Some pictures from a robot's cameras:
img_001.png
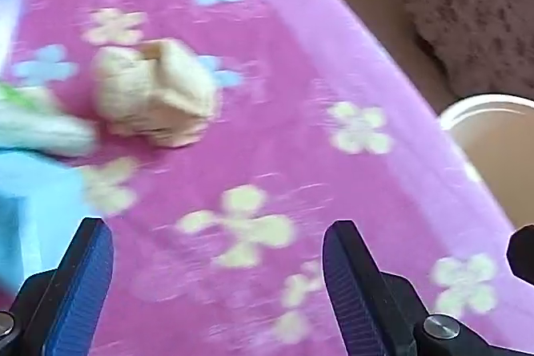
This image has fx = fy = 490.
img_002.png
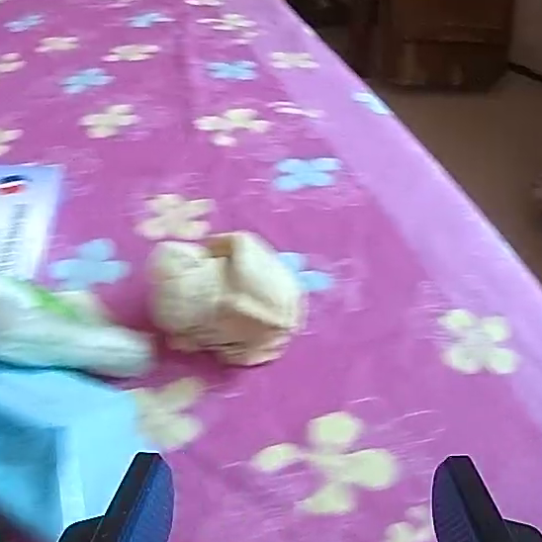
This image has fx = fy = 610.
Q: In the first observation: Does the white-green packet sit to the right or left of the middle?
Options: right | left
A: left
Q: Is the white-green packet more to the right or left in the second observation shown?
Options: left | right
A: left
